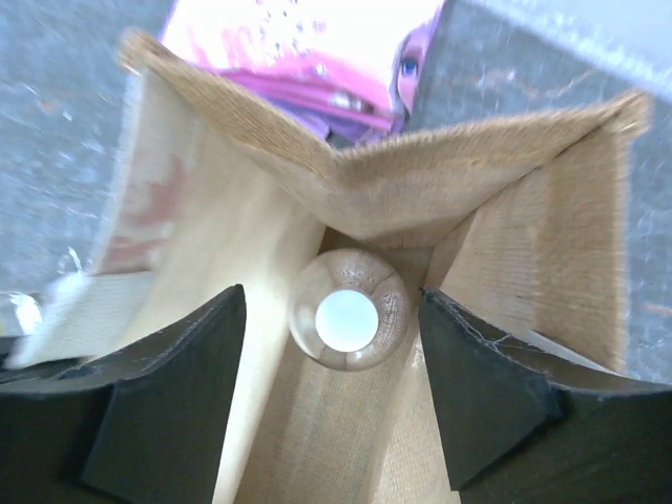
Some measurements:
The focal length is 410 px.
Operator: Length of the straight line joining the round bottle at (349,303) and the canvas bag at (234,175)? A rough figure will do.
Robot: 8 centimetres or so.
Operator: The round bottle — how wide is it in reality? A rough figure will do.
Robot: About 7 centimetres, judging by the image.
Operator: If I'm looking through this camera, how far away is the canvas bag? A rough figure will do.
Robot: Its depth is about 18 centimetres.
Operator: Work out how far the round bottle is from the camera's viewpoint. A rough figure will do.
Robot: Looks like 19 centimetres.
